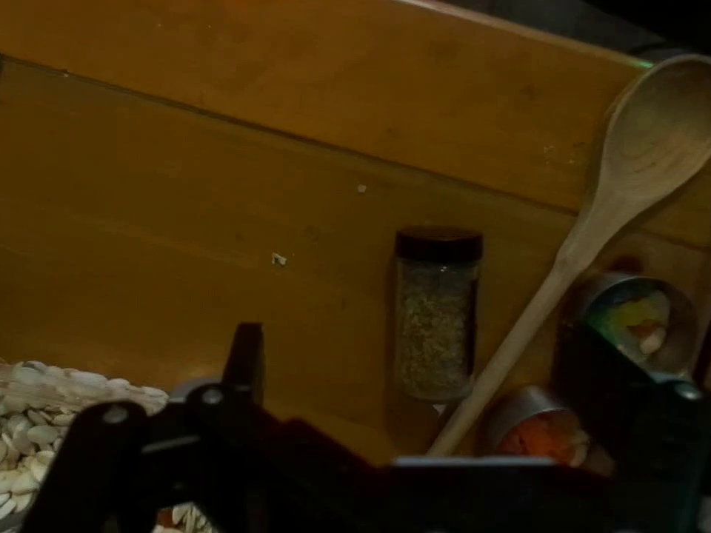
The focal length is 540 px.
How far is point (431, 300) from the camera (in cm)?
27.4
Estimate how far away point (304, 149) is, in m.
0.295
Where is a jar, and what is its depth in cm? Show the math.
Position in the image: (436, 250)
Opposite edges: (394, 313), (474, 315)
Size in the image = √((474 − 394)² + (315 − 313)²) = 80 px
Real size ≈ 4.1 cm
Distance from the camera = focal length × real size ÷ size in the image = 540 × 4.1 ÷ 80 = 27.7 cm
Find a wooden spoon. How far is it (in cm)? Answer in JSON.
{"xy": [670, 117], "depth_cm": 27.7}
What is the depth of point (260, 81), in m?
0.289
